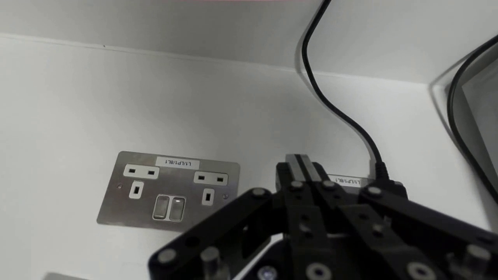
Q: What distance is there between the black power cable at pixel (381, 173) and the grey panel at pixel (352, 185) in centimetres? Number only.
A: 3.9
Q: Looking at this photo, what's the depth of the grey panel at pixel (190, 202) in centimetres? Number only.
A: 29.8
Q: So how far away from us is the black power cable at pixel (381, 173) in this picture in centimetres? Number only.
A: 32.5
